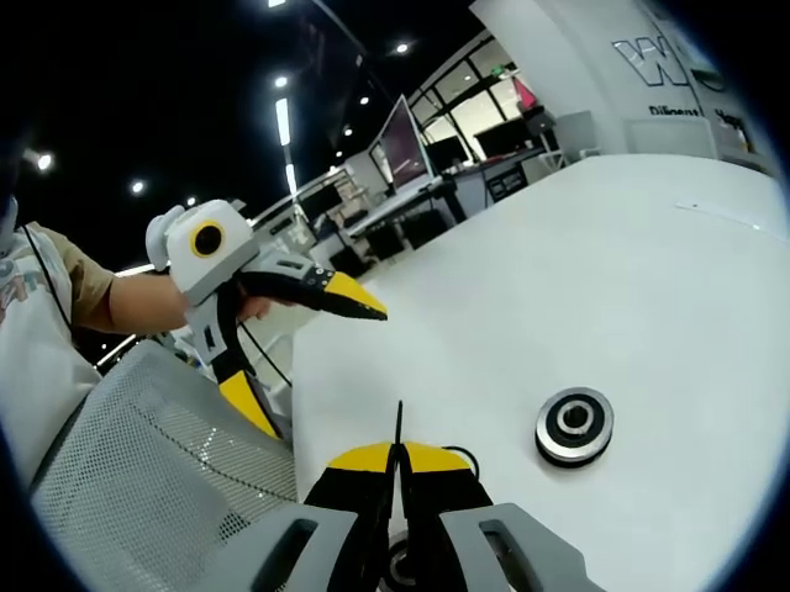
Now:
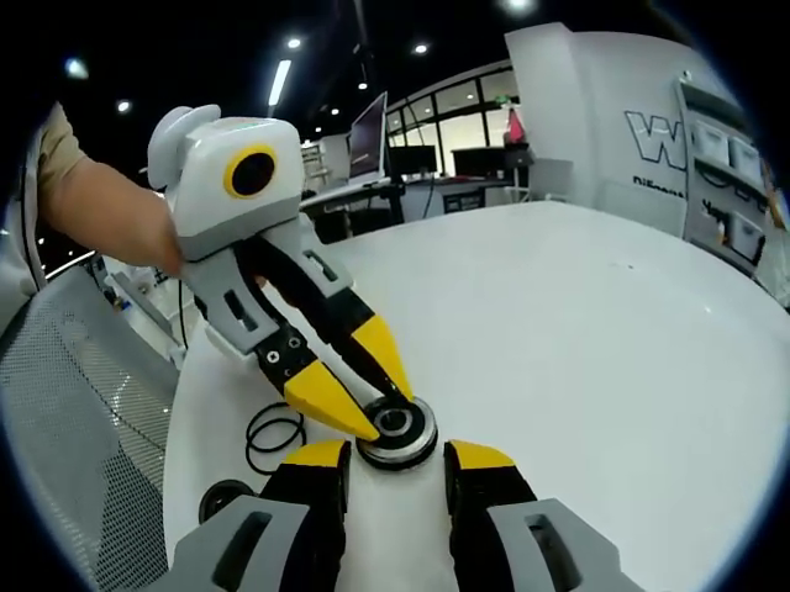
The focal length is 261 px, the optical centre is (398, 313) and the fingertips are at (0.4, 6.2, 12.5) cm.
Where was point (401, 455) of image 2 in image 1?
[588, 453]
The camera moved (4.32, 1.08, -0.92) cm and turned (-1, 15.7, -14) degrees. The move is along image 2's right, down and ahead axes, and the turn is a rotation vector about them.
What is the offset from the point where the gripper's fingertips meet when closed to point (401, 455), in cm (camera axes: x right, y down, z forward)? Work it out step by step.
Match in image 1: (588, 453)
Lens distortion: too large to triangulate
Depth by eye ≈ 10.9 cm
Right of the camera ≈ 0.2 cm
Down from the camera ≈ 6.6 cm
Offset = (right, down, depth) - fingertips = (0.2, 6.6, 10.9) - (0.4, 6.2, 12.5) = (-0.2, 0.4, -1.6) cm
Between the fingers? yes
